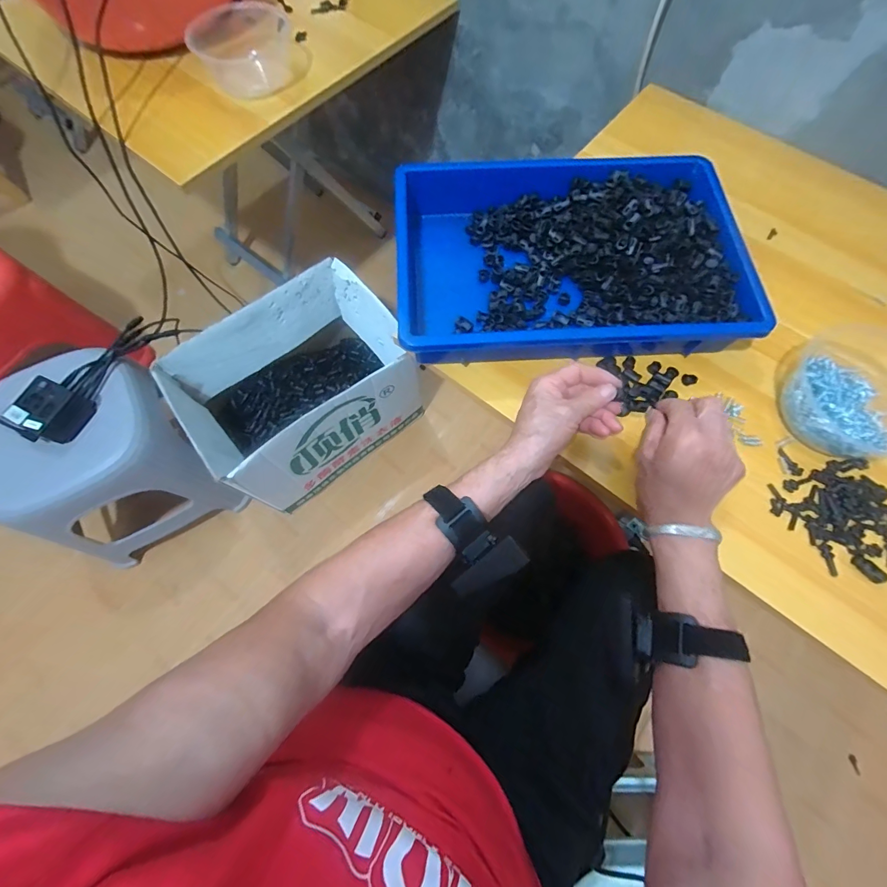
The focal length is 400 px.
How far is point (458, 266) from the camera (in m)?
0.428
